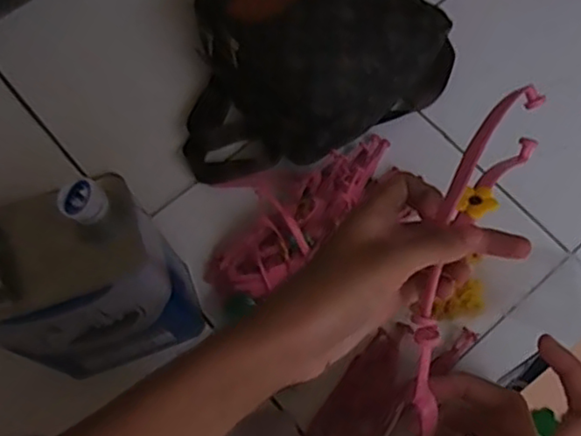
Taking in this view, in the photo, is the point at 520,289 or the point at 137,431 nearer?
the point at 137,431

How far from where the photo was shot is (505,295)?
74.5cm

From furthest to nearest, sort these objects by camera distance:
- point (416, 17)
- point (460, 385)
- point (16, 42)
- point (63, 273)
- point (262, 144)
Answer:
point (16, 42) > point (262, 144) > point (416, 17) > point (63, 273) > point (460, 385)

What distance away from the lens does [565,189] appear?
814mm

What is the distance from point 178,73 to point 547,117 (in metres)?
0.60

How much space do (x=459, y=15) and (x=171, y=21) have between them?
455mm

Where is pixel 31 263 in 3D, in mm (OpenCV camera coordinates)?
(-219, 40, 575)

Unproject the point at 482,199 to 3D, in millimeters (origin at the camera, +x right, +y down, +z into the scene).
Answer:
(103, -10, 333)

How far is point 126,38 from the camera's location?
105.7 centimetres

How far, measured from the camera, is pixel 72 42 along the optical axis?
1023 millimetres

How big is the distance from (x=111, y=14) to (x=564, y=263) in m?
0.76

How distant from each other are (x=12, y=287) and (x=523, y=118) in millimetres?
641

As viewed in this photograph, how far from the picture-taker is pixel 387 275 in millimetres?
281

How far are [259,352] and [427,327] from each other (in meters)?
0.08

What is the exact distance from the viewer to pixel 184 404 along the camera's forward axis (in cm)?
27.3

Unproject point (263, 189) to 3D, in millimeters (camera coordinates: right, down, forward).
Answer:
(-30, -34, 791)

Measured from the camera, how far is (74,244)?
58.1cm

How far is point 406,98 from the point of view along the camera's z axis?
82.4cm

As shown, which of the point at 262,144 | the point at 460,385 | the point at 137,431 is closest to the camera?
the point at 137,431

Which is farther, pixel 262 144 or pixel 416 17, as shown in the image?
pixel 262 144

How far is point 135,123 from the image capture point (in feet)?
3.65

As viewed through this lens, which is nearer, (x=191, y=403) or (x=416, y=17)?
(x=191, y=403)

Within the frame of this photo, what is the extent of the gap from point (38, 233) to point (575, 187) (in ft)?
2.09
